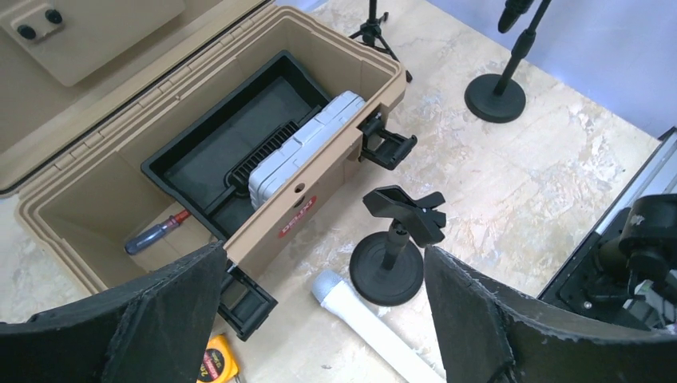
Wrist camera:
If this photo were turned upside down, which would then appear higher in it: the yellow tape measure or the microphone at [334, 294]? Answer: The yellow tape measure.
Would the yellow tape measure mostly fit inside a crop of the image's left half? Answer: Yes.
Quick one, camera's view: which side of the yellow tape measure is farther from the gripper, right or left? Answer: Left.
Measuring in pixels up from the bottom edge of the photo, is the microphone at a lesser height than the yellow tape measure? Answer: No.
Is the tan toolbox at [85, 129] farther from the right or left edge of the photo? Answer: Right.
